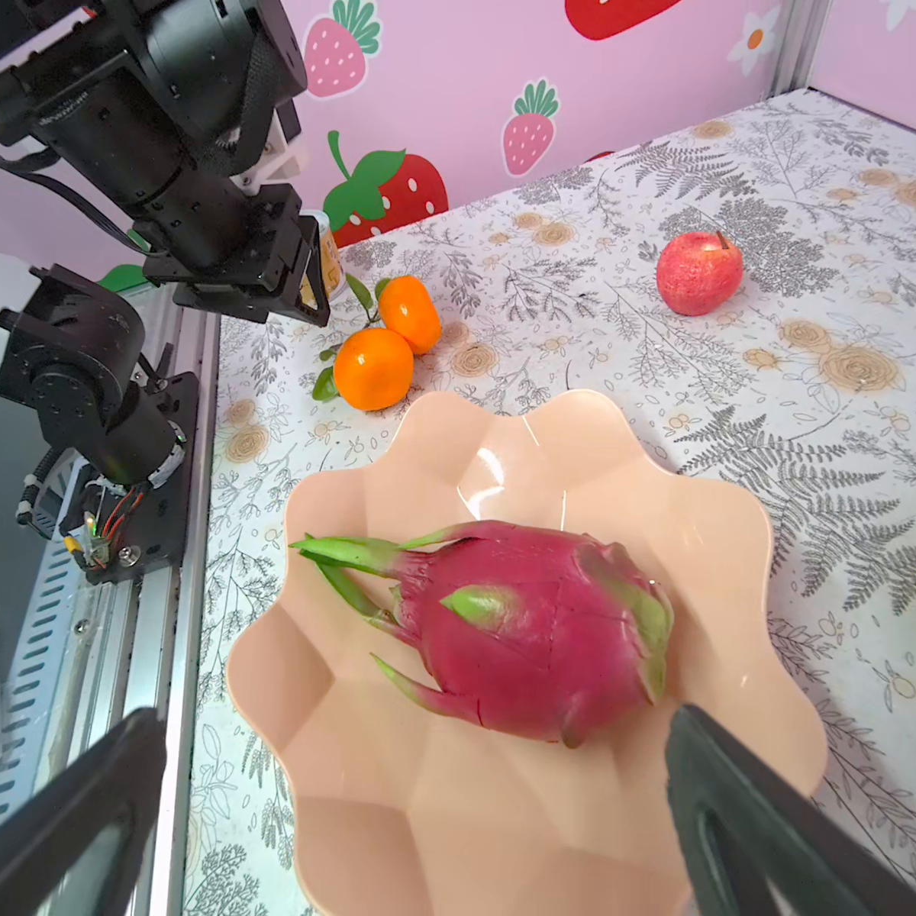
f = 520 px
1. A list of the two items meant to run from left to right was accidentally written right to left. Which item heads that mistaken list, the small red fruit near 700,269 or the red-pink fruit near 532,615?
the small red fruit
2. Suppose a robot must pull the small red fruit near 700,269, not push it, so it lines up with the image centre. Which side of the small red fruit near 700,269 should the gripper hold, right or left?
left
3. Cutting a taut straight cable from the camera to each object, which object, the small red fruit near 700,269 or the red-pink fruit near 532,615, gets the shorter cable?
the red-pink fruit
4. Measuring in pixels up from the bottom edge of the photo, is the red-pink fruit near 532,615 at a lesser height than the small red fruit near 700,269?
yes
